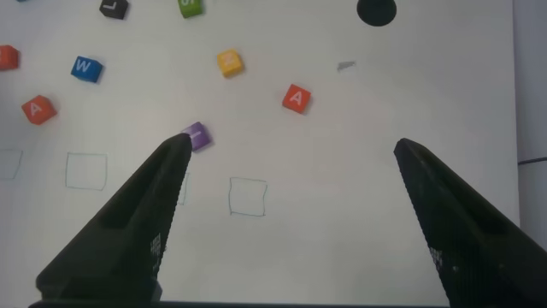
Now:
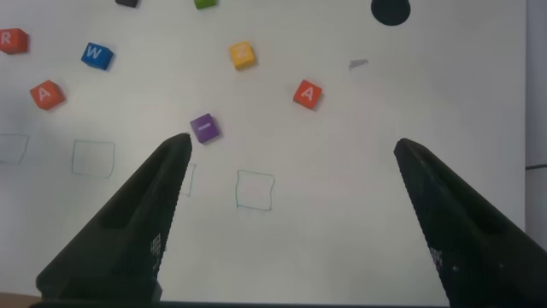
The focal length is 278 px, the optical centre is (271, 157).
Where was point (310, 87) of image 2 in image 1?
[299, 91]
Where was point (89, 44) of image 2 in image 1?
[78, 58]
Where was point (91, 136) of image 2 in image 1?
[83, 149]
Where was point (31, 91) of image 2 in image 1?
[22, 106]
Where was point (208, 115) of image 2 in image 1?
[198, 123]
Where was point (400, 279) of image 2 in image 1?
[396, 280]
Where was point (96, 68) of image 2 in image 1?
[86, 81]
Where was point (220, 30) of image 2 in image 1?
[207, 38]
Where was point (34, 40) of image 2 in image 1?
[25, 56]
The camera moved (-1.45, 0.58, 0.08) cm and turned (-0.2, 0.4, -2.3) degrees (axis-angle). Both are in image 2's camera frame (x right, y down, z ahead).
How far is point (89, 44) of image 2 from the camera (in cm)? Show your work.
Match in image 1: (78, 58)
Lens distortion: small
With the camera's turn undone = (78, 58) rotated by (0.2, -0.4, 2.3) degrees = (79, 49)
Disparity in x = 79 - 89 = -10 px
Pixels from centre = 79 - 271 = -192 px
Depth = (focal length · move right - pixels from centre · move ahead) / disparity = (278 · (-1.45) - (-192) · 0.08) / (-10) = (-403.1 - (-15.36)) / (-10) = -387.74 / (-10) = 38.8 cm
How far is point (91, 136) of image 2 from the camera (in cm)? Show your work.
Match in image 1: (83, 149)
Lens distortion: small
With the camera's turn undone = (83, 149) rotated by (0.2, -0.4, 2.3) degrees = (81, 140)
Disparity in x = 81 - 91 = -10 px
Pixels from centre = 81 - 271 = -190 px
Depth = (focal length · move right - pixels from centre · move ahead) / disparity = (278 · (-1.45) - (-190) · 0.08) / (-10) = (-403.1 - (-15.2)) / (-10) = -387.9 / (-10) = 38.8 cm
